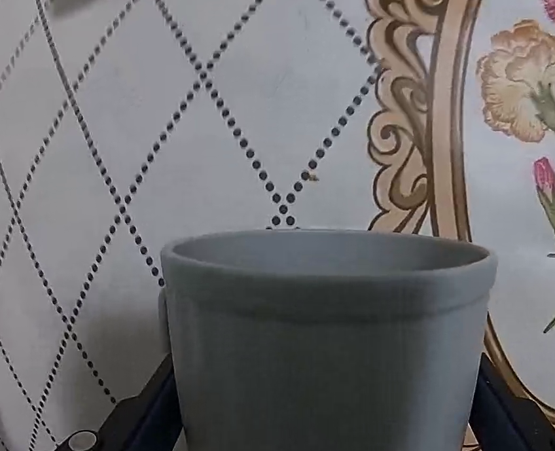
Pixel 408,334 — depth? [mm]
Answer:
Around 66 millimeters
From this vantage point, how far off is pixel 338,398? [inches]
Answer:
Around 2.6 inches
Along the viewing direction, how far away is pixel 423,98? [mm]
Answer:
Around 139 millimeters
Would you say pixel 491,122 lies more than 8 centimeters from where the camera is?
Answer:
Yes
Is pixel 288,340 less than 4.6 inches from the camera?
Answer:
Yes
